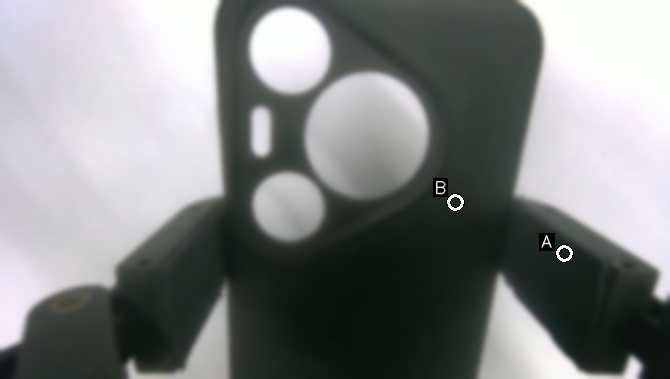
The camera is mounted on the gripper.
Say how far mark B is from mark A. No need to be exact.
23 millimeters
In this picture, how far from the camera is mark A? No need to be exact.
69 millimeters
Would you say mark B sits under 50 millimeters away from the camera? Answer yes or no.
No
